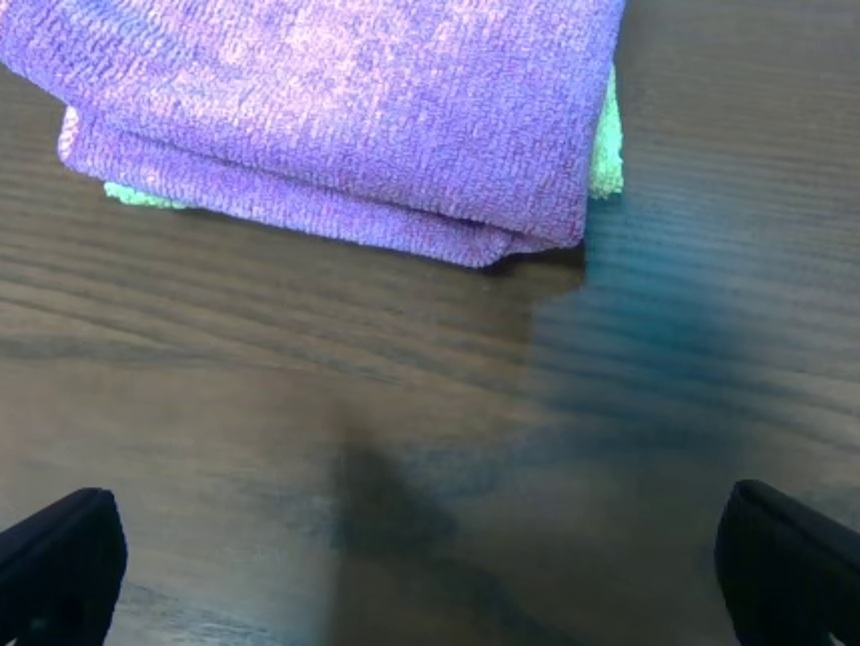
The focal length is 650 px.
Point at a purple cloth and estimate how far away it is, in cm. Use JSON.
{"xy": [329, 81], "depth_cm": 15.6}
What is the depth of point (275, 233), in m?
0.222
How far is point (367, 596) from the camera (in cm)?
16.7
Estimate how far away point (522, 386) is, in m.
0.189
